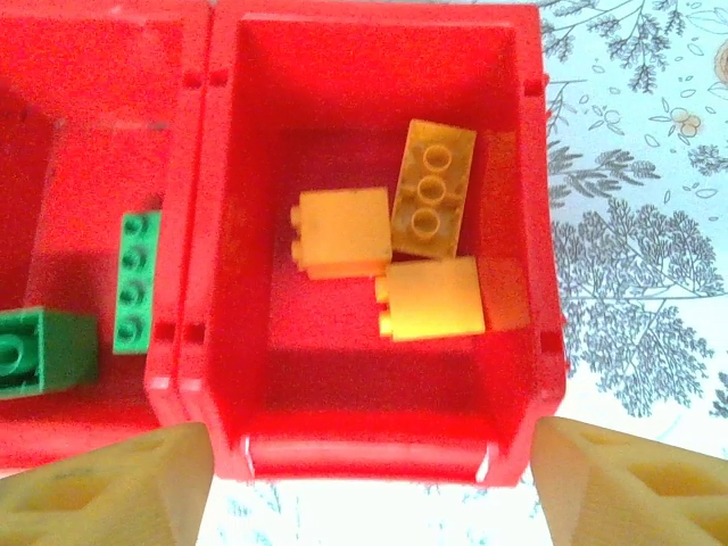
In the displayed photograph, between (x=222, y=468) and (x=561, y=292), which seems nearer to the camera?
(x=222, y=468)

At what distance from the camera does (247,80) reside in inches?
6.69

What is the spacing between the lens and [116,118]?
0.230 metres

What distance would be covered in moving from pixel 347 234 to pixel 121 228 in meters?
0.122

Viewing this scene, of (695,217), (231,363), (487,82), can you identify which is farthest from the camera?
(695,217)

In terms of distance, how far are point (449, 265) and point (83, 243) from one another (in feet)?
0.595

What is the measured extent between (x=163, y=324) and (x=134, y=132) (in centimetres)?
14.3

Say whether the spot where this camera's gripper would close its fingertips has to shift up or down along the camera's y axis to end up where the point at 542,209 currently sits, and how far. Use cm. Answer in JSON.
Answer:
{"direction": "up", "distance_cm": 5.7}

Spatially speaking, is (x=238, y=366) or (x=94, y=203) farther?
(x=94, y=203)

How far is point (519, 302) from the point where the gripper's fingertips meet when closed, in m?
0.081

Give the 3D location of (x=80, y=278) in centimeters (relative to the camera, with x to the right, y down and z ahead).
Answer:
(-14.2, 0.3, 21.8)

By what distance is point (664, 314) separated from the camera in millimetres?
219

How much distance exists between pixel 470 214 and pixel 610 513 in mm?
154

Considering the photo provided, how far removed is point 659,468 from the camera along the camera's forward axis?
0.072 meters

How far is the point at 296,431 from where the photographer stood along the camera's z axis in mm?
167

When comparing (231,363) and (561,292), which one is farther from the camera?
(561,292)

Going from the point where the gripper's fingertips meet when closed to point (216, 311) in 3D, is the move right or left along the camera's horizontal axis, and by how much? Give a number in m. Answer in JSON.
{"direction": "left", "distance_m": 0.050}

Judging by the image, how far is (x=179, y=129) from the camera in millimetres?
153

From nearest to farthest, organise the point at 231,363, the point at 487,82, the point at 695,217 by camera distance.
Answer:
the point at 231,363 → the point at 487,82 → the point at 695,217

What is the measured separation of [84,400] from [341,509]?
0.127m

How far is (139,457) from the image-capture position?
0.074 m

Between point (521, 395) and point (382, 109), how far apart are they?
14.5cm

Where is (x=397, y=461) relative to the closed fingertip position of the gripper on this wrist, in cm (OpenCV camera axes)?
(1.0, 3.7, 7.7)

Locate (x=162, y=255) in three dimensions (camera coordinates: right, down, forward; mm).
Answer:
(-67, -6, 144)

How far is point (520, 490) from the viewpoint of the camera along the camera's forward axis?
204mm

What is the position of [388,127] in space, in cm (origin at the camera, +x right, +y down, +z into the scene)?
(1.1, -7.5, 23.1)

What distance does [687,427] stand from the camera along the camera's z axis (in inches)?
8.23
